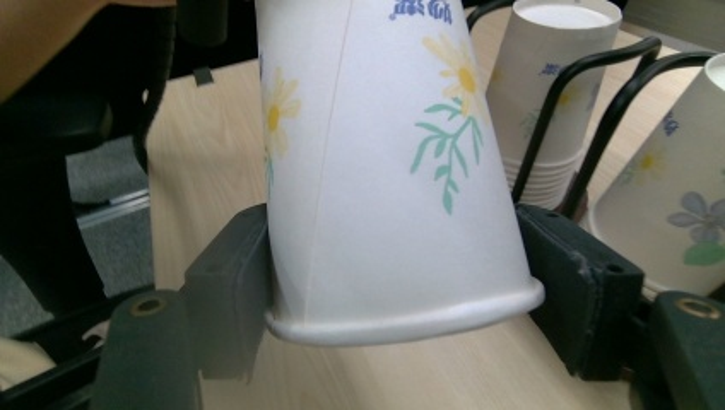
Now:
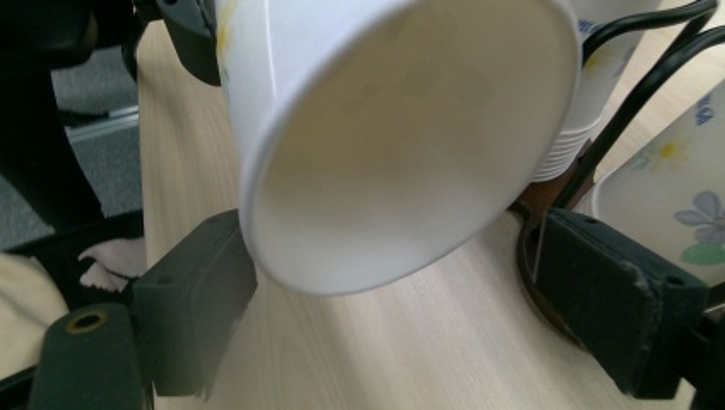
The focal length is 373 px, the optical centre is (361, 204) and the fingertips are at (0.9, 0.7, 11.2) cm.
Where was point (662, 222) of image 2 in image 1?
[658, 229]
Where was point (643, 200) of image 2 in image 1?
[636, 211]
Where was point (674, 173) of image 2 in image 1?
[657, 181]
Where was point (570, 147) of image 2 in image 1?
[559, 179]
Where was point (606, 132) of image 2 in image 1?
[587, 158]
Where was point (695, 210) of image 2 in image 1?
[684, 212]
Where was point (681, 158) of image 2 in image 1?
[660, 166]
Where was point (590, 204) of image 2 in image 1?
[589, 225]
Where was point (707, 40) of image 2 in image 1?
[659, 66]
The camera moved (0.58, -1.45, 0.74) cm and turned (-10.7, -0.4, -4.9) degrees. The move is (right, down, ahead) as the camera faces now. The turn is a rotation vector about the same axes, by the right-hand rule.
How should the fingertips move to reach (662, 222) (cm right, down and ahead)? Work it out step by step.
In image 1: (658, 229)
Lens distortion: small
Without the rotation = (658, 229) rotated by (10.7, 0.4, 4.9) degrees = (662, 185)
Shift in y = 185 − 222 = -37 px
Pixels from centre = 185 − 204 = -19 px
Depth = (focal length × move down − pixels from centre × move ahead) ÷ shift = (373 × (-1.45) − (-19) × 0.74) ÷ (-37) = (-540.85 − (-14.06)) ÷ (-37) = -526.79 ÷ (-37) = 14.2 cm
Right of the camera = (x − centre x) × depth ÷ focal length = (662 − 361) × 14.2 ÷ 373 = 11.5 cm
Down from the camera = (y − centre y) × depth ÷ focal length = (222 − 204) × 14.2 ÷ 373 = 0.7 cm
Offset = (right, down, depth) − fingertips = (11.5, 0.7, 14.2) − (0.9, 0.7, 11.2) = (10.6, 0.0, 3.0) cm
Would closing now pinch that exact spot? no
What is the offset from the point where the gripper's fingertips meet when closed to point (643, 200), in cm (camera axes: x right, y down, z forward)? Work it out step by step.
In image 1: (636, 211)
Lens distortion: small
Without the rotation = (636, 211) rotated by (10.7, 0.4, 4.9) degrees = (644, 165)
Shift in y = 165 − 200 = -35 px
Pixels from centre = 165 − 204 = -39 px
Depth = (focal length × move down − pixels from centre × move ahead) ÷ shift = (373 × (-1.45) − (-39) × 0.74) ÷ (-35) = (-540.85 − (-28.86)) ÷ (-35) = -511.99 ÷ (-35) = 14.6 cm
Right of the camera ≈ 11.2 cm
Down from the camera ≈ -0.2 cm
Offset = (right, down, depth) − fingertips = (11.2, -0.2, 14.6) − (0.9, 0.7, 11.2) = (10.3, -0.9, 3.4) cm
Would closing now pinch that exact spot? no
